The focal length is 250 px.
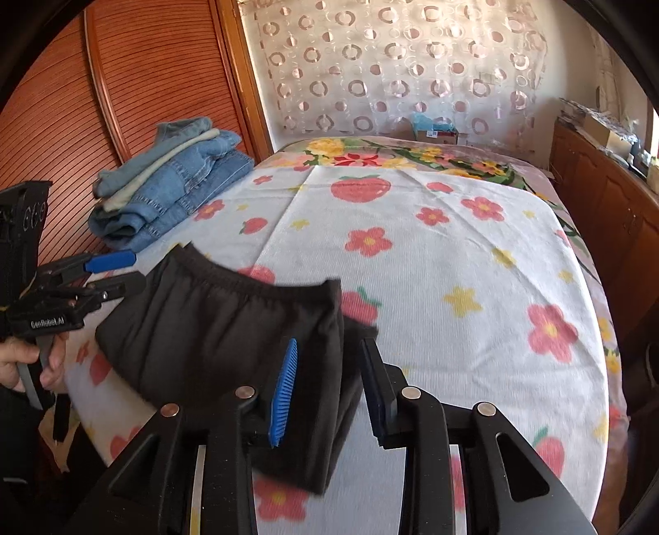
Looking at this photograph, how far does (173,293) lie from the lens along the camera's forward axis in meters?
0.20

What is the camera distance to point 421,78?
1.28m

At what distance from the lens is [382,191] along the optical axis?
12.07 inches

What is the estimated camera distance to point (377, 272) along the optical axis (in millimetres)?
212

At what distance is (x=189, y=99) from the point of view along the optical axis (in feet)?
2.45

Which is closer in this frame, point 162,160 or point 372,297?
point 372,297

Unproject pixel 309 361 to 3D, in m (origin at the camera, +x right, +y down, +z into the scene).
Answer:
(-0.012, 0.049, 0.149)

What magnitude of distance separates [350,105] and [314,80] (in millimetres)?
347

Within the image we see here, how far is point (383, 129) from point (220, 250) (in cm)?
186.1

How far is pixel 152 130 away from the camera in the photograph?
2.139 feet

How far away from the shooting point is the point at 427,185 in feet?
1.00

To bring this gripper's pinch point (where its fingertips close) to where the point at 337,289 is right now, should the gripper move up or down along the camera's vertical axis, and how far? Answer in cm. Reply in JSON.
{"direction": "up", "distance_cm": 3.0}

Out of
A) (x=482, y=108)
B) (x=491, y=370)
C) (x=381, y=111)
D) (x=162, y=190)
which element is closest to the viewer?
(x=491, y=370)

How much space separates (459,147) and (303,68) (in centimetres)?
133.2

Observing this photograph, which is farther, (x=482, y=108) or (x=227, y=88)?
(x=482, y=108)

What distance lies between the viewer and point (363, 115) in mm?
1638

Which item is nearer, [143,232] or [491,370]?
[491,370]

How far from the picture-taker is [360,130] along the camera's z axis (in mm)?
1737

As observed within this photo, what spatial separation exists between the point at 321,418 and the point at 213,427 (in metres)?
0.08

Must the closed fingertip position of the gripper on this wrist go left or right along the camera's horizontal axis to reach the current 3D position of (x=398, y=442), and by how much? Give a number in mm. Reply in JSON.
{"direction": "right", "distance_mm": 20}

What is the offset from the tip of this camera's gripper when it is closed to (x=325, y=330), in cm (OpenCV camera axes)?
(-0.3, -0.5, 3.0)

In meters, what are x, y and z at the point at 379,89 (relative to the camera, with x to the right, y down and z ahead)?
(0.364, -1.368, 1.447)

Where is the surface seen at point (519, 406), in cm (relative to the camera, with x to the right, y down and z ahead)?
(12.0, 7.9, 11.3)

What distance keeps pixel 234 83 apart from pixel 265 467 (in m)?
1.42

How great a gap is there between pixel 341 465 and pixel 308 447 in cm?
2.3

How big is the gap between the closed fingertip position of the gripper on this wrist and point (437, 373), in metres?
0.07

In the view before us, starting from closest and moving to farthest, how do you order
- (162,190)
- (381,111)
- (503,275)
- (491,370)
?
(491,370), (503,275), (162,190), (381,111)
